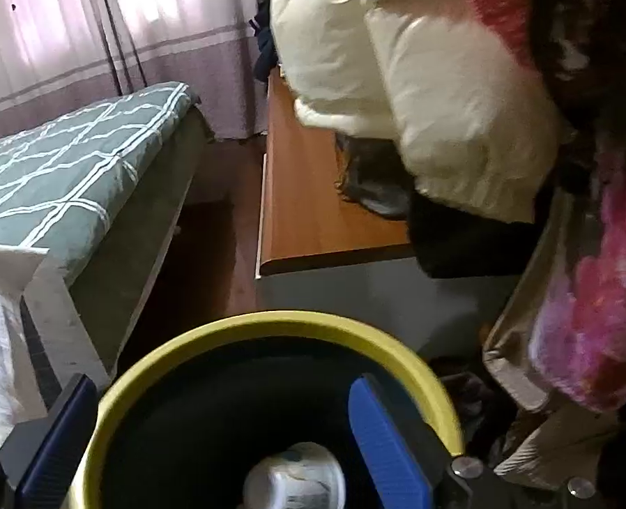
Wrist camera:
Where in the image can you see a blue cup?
No blue cup in view

